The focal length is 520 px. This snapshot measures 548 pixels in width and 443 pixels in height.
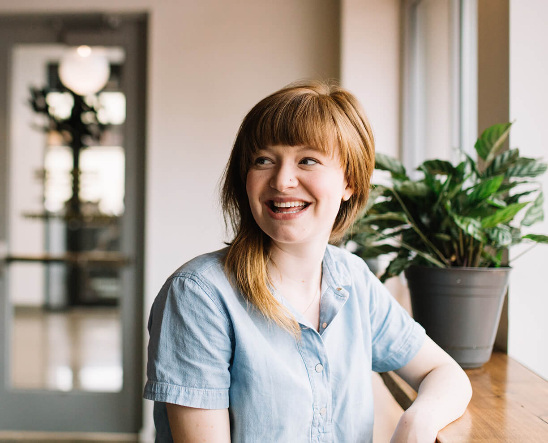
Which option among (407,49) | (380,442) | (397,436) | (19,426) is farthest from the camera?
(19,426)

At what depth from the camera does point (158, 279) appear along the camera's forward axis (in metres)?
3.07

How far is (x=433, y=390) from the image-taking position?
969 millimetres

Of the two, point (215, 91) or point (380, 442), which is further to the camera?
point (215, 91)

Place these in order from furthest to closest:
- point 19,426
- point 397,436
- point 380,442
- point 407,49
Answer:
point 19,426 > point 407,49 > point 380,442 > point 397,436

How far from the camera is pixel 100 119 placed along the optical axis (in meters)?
3.22

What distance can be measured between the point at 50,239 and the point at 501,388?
286 cm

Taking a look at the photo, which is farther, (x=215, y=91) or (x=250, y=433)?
(x=215, y=91)

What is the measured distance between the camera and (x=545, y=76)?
1.32 m

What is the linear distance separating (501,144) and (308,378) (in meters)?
0.72

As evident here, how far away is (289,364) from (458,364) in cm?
46

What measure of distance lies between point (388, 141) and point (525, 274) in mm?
1597

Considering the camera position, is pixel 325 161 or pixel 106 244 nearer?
pixel 325 161

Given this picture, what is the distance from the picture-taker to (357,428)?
1.02 m

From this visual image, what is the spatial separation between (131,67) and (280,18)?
3.15 feet

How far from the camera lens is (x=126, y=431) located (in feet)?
10.6

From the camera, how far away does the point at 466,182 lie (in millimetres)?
1820

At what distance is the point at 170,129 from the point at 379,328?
7.34 feet

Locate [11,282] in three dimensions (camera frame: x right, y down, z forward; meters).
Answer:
(-1.64, 0.38, 3.23)

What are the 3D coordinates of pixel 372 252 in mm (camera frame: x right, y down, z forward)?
(259, 80, 1359)

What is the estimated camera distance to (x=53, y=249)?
324 cm

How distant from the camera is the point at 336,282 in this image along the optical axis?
3.51ft

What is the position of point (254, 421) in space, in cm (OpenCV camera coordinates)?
(-3, 35, 92)
